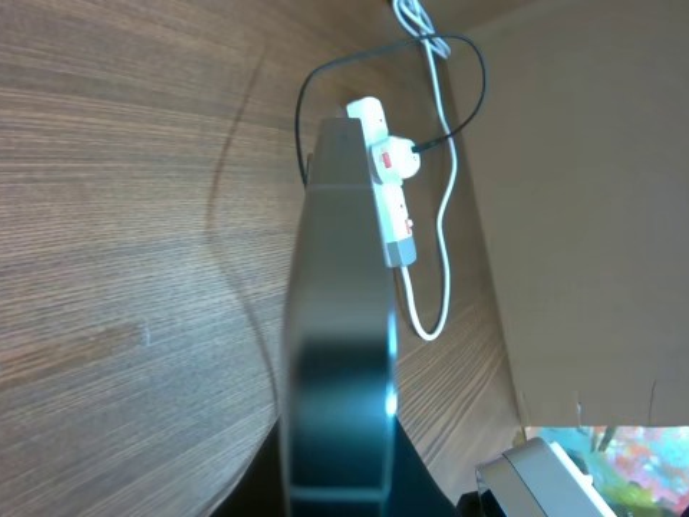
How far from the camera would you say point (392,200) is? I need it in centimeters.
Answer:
approximately 55.5 centimeters
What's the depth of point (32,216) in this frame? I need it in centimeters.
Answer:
approximately 24.6 centimeters
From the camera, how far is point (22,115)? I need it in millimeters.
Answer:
approximately 250 millimeters
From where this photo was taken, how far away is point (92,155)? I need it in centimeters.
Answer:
approximately 28.0 centimeters
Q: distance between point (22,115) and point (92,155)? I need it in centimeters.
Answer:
approximately 4.1 centimeters
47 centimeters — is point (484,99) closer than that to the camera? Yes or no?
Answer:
no
